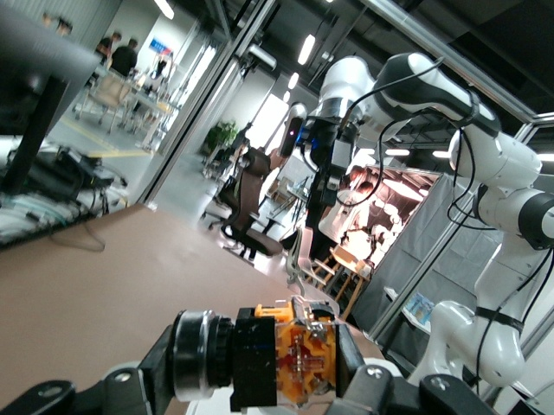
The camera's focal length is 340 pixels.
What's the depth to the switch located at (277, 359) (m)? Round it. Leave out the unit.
0.13

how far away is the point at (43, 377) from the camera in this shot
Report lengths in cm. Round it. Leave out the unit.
49

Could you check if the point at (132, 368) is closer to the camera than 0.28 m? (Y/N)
Y.

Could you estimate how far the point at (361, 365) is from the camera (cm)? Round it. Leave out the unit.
12

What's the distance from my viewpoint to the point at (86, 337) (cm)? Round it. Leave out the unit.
61

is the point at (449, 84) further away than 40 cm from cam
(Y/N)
Y.

